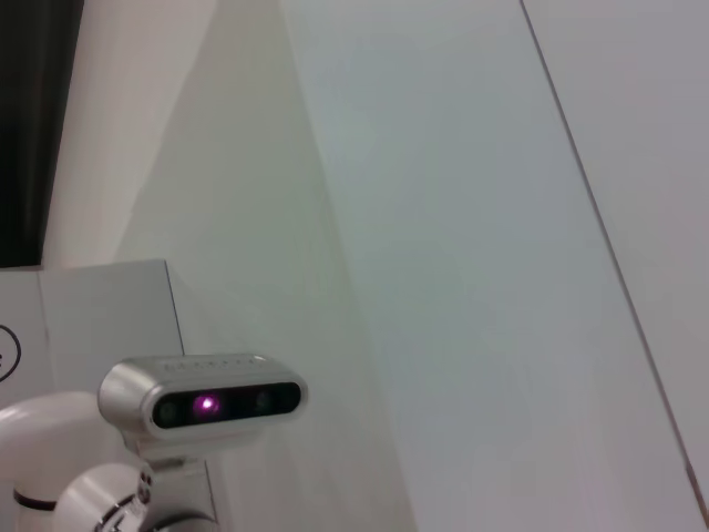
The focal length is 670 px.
The surface at (x=114, y=315) appears at a camera distance of 1.62 meters.
The distance between the lens and the surface at (x=108, y=345) is 1.60 meters.
The surface at (x=92, y=305) appears at a camera distance of 1.61 meters.
The surface at (x=67, y=337) lies at roughly 1.57 meters from the camera.
Looking through the camera, the surface at (x=109, y=308) is about 1.62 meters away.
